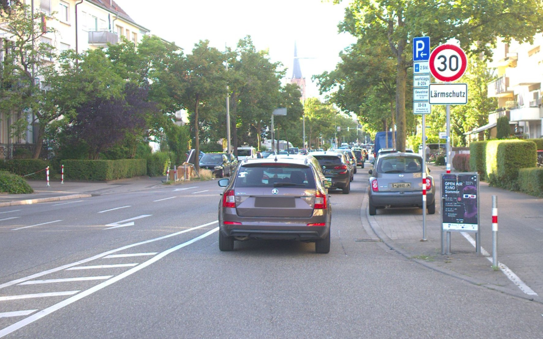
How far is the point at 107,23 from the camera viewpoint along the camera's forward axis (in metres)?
78.1

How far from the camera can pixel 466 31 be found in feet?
93.4

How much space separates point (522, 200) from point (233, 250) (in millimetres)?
16231

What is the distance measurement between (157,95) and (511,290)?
158 feet

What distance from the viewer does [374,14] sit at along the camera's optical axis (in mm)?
34983

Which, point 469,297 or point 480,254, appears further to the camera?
point 480,254

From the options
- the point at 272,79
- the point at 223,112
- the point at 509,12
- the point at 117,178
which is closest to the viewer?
the point at 509,12

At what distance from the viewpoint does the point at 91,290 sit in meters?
11.8

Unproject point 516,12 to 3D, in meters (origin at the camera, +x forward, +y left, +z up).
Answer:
(27.79, -6.47, 4.12)

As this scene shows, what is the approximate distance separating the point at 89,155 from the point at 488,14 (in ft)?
119

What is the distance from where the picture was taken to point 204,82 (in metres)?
58.9

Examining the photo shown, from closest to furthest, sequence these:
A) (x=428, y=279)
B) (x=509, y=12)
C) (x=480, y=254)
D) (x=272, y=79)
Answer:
(x=428, y=279)
(x=480, y=254)
(x=509, y=12)
(x=272, y=79)

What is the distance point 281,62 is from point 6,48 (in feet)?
92.5

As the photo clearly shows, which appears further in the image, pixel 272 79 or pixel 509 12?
pixel 272 79

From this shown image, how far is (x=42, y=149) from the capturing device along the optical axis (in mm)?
56877

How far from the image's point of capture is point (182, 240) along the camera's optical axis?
18.4 meters

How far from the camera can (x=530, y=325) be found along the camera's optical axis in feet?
32.4

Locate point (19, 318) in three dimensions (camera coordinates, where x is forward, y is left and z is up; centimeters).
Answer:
(983, 235, -138)

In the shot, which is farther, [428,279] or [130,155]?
[130,155]

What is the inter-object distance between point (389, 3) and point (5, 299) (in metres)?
21.9

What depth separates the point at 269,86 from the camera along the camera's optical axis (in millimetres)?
74291

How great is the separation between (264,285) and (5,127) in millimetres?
45533

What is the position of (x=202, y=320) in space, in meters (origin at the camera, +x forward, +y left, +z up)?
(9.89, 0.64, -1.41)
